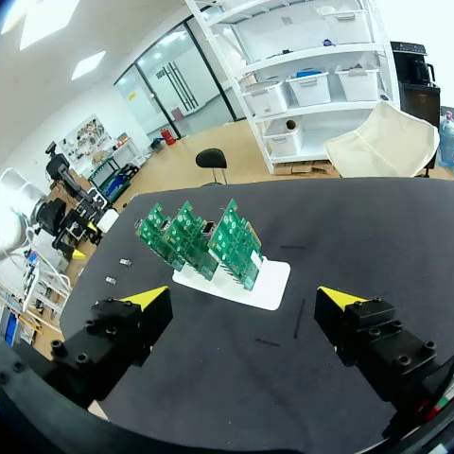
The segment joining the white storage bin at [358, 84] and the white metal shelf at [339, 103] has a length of 0.21 meters.
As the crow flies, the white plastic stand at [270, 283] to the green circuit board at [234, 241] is 0.11 meters.
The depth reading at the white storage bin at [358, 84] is 0.91 meters.
